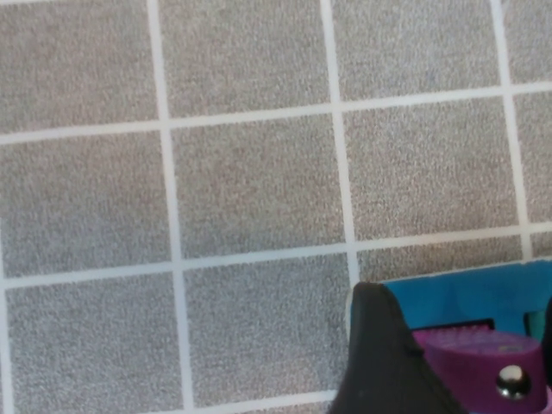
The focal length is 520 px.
Find the depth of the blue board seen at (448, 297). Answer: About 5.6in.
How far is the point at (199, 339) from me, looking through this camera? Answer: About 5.8in.
Is it the point at (469, 343) or the point at (28, 40) that's farther from the camera? Answer: The point at (28, 40).
Check whether the distance from the camera to the point at (146, 291) is below 3in. (yes/no) Answer: No.
